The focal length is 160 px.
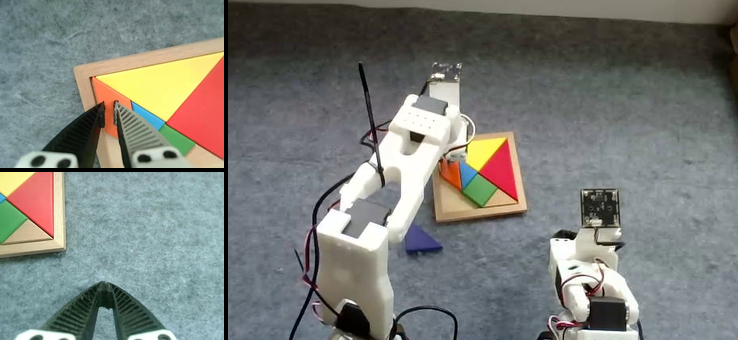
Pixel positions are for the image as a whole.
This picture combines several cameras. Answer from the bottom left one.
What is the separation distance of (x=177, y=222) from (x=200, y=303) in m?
0.084

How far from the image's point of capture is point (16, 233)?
15.4cm

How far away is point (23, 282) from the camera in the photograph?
0.149m

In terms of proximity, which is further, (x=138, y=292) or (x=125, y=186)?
(x=125, y=186)

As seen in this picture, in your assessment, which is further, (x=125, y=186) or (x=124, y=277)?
(x=125, y=186)

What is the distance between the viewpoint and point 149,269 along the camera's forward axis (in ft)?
0.505

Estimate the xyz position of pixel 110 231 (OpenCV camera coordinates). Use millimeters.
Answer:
(-5, -26, 165)

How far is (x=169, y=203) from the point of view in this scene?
176 mm

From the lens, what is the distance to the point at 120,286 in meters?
0.149

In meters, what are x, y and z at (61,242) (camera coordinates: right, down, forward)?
(-0.053, -0.013, 0.152)

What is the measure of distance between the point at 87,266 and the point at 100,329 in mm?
58

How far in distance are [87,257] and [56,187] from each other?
3.28 inches

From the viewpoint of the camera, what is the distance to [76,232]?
6.49 inches

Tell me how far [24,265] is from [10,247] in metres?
0.021

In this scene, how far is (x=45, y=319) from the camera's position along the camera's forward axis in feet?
0.457

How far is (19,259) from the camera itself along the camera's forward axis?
156 millimetres

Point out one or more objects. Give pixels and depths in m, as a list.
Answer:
- tray (59, 213): 0.161 m
